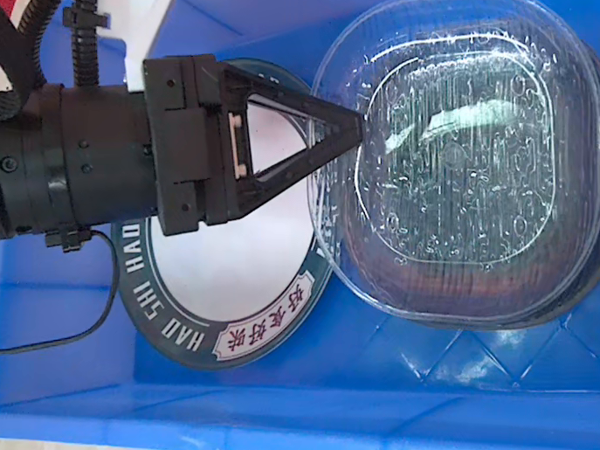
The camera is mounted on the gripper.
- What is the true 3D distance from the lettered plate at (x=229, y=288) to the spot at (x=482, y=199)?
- 17.3 cm.
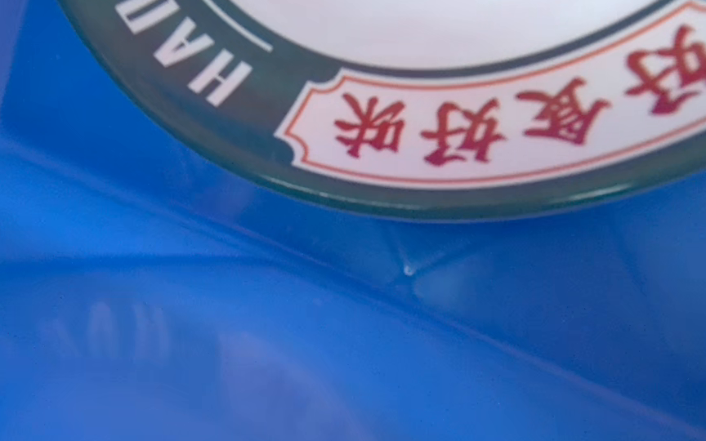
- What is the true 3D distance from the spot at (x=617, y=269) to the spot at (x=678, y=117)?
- 2.8 cm.
